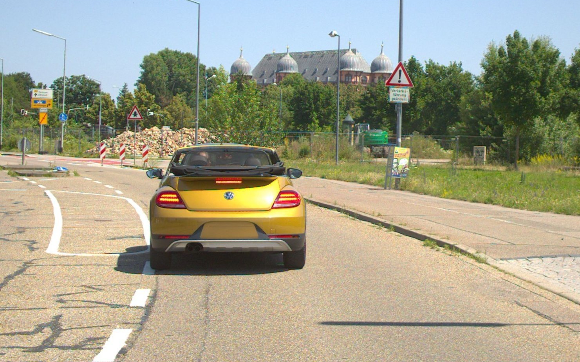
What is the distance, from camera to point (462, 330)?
10942 mm

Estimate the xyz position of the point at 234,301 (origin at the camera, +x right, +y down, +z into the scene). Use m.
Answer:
(-0.52, 1.14, 12.78)

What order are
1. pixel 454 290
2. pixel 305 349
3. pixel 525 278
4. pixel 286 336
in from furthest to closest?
pixel 525 278
pixel 454 290
pixel 286 336
pixel 305 349

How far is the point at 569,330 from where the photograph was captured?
10.9 meters

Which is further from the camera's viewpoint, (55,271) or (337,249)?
(337,249)

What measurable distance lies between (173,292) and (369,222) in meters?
11.2

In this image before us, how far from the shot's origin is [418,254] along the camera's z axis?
703 inches

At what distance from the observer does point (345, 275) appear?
15352 mm

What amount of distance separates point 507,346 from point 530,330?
2.86 feet

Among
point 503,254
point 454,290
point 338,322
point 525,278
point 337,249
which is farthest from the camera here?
point 337,249

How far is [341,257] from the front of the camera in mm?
17523

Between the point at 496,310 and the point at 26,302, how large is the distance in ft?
14.4

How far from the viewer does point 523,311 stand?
12157mm

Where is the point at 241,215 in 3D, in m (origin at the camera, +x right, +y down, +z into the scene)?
(-0.52, 0.36, 14.26)

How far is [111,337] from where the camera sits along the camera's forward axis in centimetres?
1048

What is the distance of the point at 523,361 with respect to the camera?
9.36 m

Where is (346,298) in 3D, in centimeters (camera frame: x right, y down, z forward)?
(55, 114, 1311)

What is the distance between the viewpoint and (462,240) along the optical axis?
1898cm

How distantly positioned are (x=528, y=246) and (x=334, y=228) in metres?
5.43

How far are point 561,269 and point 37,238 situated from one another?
8.30m

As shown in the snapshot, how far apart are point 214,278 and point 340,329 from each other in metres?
4.06

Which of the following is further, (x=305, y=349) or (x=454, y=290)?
(x=454, y=290)

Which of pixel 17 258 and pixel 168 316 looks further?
pixel 17 258
